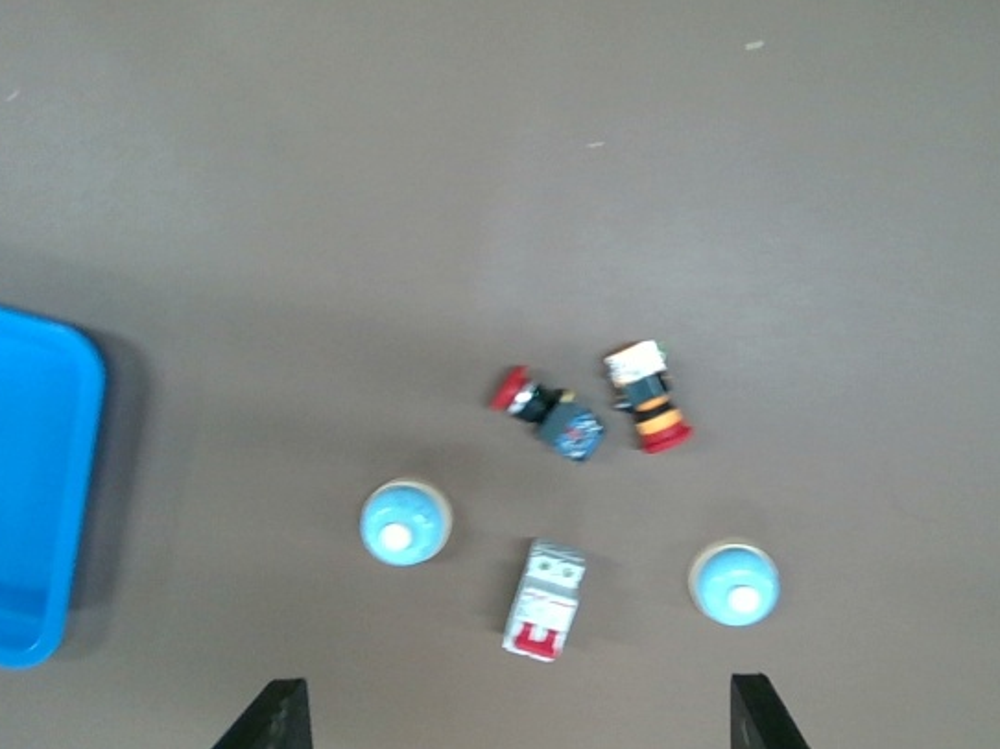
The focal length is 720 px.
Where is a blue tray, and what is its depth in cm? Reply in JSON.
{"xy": [35, 369], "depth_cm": 51.8}
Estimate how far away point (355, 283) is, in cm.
51.2
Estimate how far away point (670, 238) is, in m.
0.508
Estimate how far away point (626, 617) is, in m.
0.558
